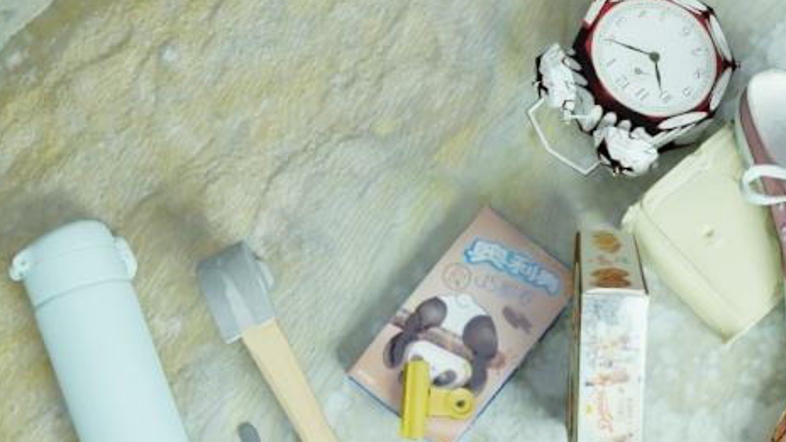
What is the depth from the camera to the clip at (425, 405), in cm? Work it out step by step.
Opposite edges: (420, 358), (420, 439)
True size parallel to the image plane ≈ 5.3 cm
Apparent size = 439 - 358 = 81 px
Focal length ≈ 1550 px
Depth = focal length · true size / apparent size = 1550 · 5.3 / 81 = 101.4 cm
